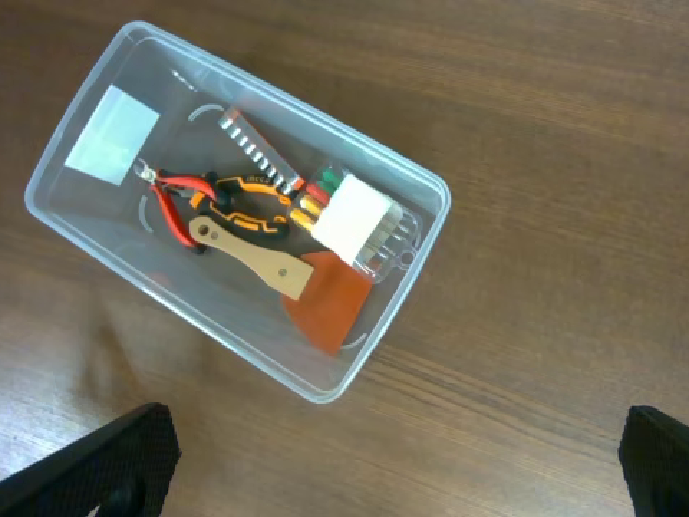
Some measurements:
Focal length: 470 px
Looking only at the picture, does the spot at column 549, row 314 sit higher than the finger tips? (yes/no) yes
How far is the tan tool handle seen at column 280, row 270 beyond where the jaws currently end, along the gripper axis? 311 mm
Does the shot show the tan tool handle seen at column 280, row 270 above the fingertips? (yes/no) yes
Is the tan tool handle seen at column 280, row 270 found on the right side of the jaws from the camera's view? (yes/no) no
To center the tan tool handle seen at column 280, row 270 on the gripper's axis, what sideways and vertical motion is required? 106 mm left, then 118 mm down
